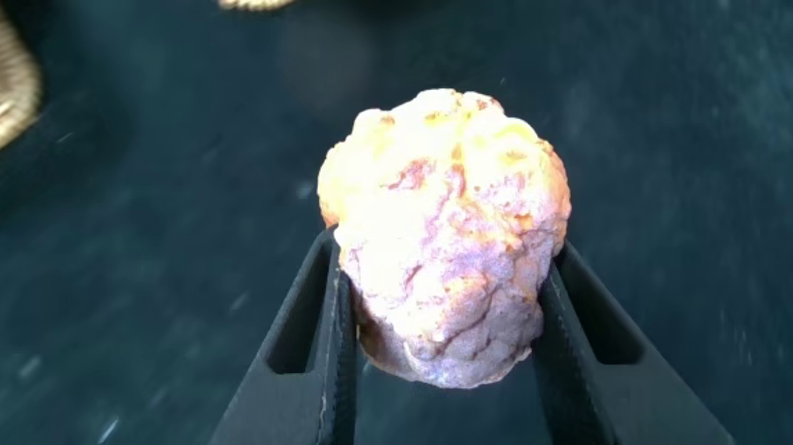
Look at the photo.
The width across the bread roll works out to 2 inches.
